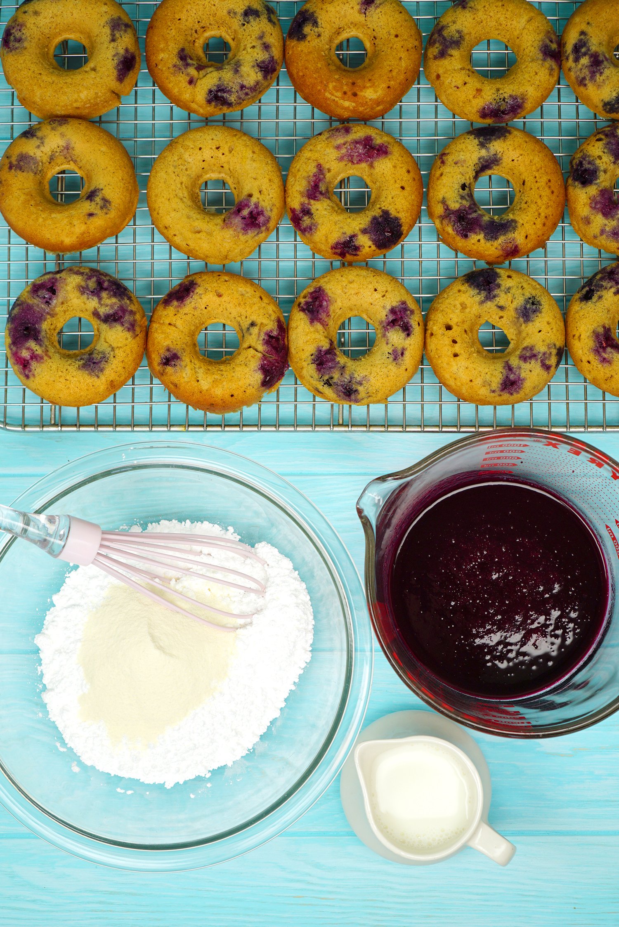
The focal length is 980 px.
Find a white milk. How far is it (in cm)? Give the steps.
Location: (421, 796)
Edge pixels: (395, 746), (447, 846)
Apparent size = sqrt((447 - 395)**2 + (846 - 746)**2) = 113 px
Real size ~ 6.4 cm
Depth = focal length * real size / apparent size = 980 * 6.4 / 113 = 55.5 cm
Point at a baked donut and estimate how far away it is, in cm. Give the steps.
Location: (226, 372)
Edge pixels: (161, 299), (276, 386)
Apparent size = sqrt((276 - 161)**2 + (386 - 299)**2) = 144 px
Real size ~ 8.3 cm
Depth = focal length * real size / apparent size = 980 * 8.3 / 144 = 56.5 cm
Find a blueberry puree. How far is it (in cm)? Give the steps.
Location: (499, 589)
Edge pixels: (408, 522), (589, 656)
Apparent size = sqrt((589 - 408)**2 + (656 - 522)**2) = 225 px
Real size ~ 11.7 cm
Depth = focal length * real size / apparent size = 980 * 11.7 / 225 = 51.0 cm
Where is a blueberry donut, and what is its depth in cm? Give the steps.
Location: (507, 315)
Edge pixels: (425, 334), (564, 339)
Apparent size = sqrt((564 - 425)**2 + (339 - 334)**2) = 139 px
Real size ~ 8.0 cm
Depth = focal length * real size / apparent size = 980 * 8.0 / 139 = 56.4 cm
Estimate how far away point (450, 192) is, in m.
0.562
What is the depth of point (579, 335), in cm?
56.4
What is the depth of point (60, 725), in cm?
55.5
